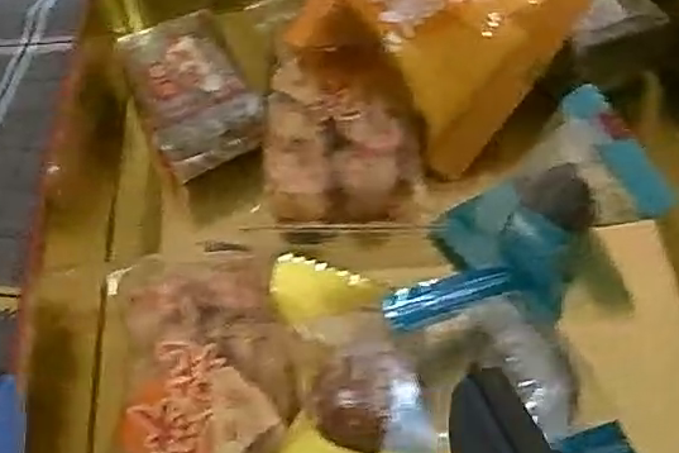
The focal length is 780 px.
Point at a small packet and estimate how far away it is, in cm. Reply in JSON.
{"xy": [200, 115], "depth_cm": 21.9}
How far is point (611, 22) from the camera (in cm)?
20.6
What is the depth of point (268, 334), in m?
0.177
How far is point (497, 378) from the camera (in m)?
0.100
